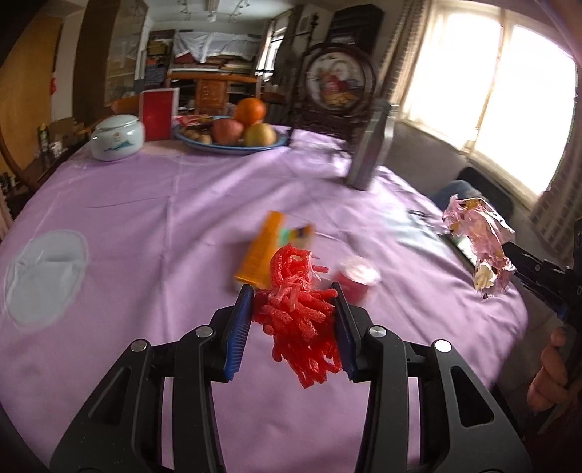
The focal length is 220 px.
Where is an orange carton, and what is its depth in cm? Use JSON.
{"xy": [264, 251], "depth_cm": 22.9}
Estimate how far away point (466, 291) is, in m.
0.27
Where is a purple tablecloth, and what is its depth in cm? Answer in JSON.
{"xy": [153, 226], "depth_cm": 24.0}
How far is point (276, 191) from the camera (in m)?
0.37
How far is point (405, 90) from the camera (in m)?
1.12
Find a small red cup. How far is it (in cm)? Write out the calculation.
Location: (355, 281)
Opposite edges: (338, 266), (369, 289)
Span in the image = √((369 − 338)² + (289 − 266)²) = 39 px
Actual span ≈ 3.9 cm
Distance = focal length × actual span / span in the image = 220 × 3.9 / 39 = 22.0 cm
